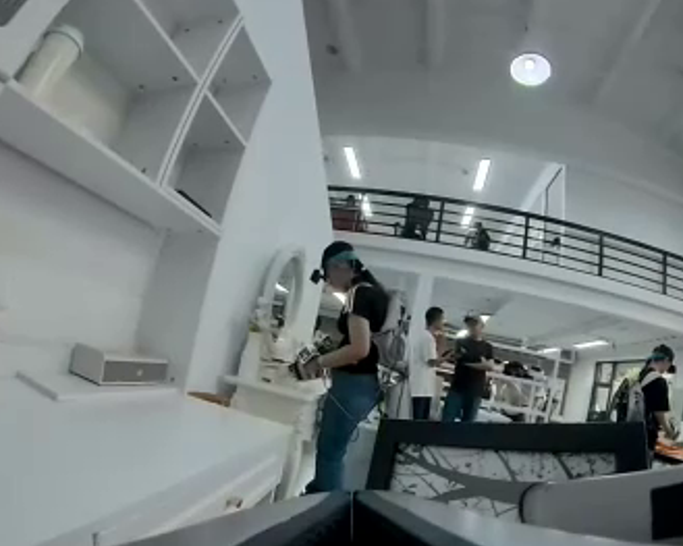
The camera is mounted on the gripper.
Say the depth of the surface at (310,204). 2.31 meters
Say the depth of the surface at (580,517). 0.08 meters
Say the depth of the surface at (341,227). 4.96 meters
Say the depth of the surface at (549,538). 0.05 meters
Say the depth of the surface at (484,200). 5.43 meters
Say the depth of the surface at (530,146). 4.57 meters
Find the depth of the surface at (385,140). 5.47 meters
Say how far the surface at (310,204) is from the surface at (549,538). 2.35 meters
